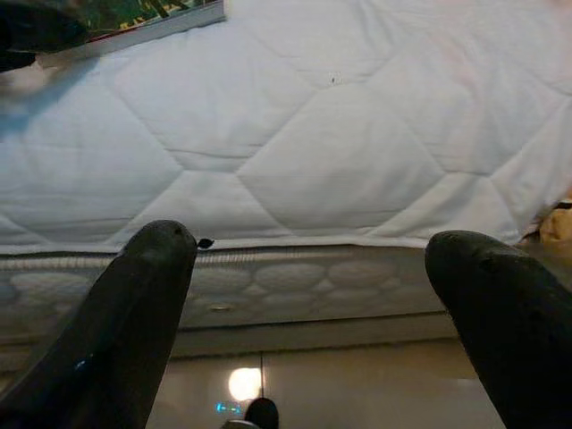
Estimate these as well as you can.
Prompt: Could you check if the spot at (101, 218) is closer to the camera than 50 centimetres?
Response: yep

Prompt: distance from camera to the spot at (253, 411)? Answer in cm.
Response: 68.5

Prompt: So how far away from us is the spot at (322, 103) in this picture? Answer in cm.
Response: 27.1

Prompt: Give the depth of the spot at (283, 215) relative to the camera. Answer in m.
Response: 0.279

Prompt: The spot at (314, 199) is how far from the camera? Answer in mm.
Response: 275

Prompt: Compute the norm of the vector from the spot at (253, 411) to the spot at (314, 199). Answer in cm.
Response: 57.1

